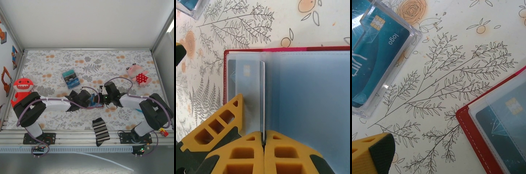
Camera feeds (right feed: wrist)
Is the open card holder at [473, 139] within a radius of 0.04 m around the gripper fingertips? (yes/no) Yes.
